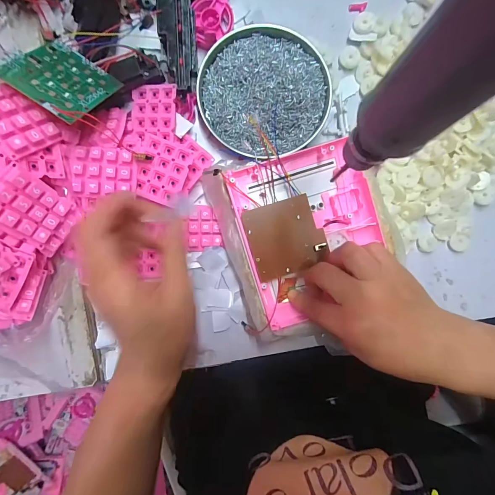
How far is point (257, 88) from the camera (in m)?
0.288
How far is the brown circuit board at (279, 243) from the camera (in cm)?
28.9
